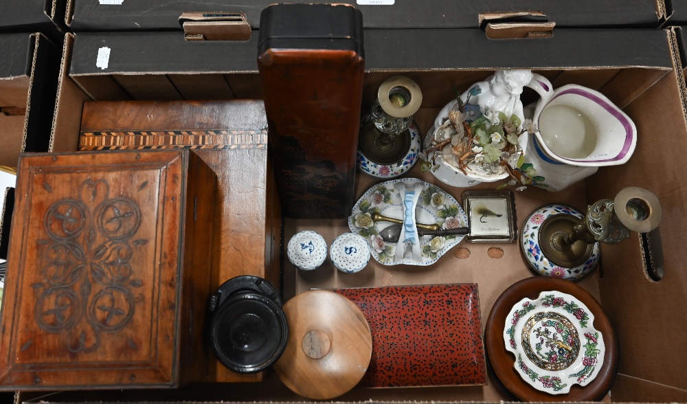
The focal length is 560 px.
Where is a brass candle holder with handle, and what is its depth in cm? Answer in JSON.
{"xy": [584, 232], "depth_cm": 55.1}
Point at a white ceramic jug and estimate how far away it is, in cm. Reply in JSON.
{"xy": [583, 127], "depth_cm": 57.4}
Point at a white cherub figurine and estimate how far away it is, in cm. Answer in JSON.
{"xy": [500, 92], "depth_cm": 51.6}
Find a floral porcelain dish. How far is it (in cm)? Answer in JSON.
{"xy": [395, 209], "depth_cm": 62.6}
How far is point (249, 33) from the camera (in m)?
0.476
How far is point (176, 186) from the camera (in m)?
0.427
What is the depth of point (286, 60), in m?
0.370
